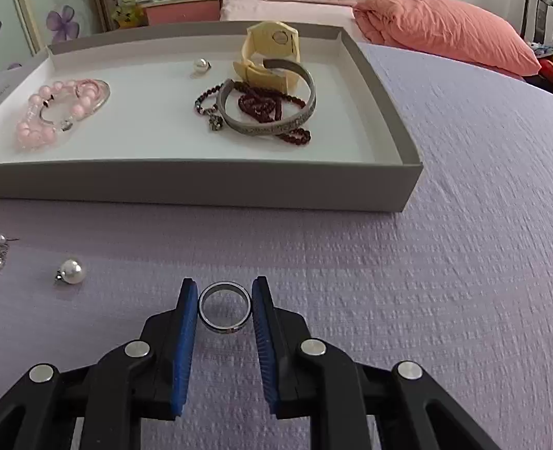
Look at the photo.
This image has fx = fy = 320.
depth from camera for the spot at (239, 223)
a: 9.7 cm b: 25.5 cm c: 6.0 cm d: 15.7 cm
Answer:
d: 15.7 cm
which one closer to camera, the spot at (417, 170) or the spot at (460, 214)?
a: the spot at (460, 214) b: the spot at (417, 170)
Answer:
b: the spot at (417, 170)
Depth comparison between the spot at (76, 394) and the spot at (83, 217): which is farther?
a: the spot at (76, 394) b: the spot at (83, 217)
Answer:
b: the spot at (83, 217)
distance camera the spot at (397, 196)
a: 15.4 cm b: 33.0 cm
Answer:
a: 15.4 cm
